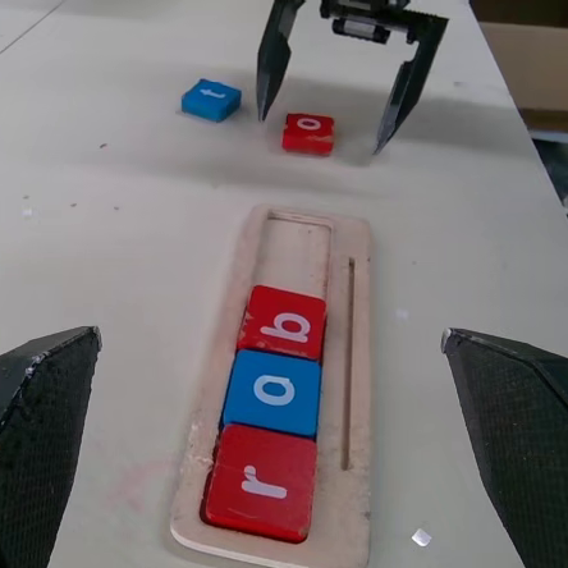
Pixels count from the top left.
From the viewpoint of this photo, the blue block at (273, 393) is 17.6 centimeters away.
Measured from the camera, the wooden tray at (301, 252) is 23.5 centimeters away.
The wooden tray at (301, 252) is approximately 6.0 centimeters in width.
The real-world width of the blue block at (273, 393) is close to 3.1 centimeters.
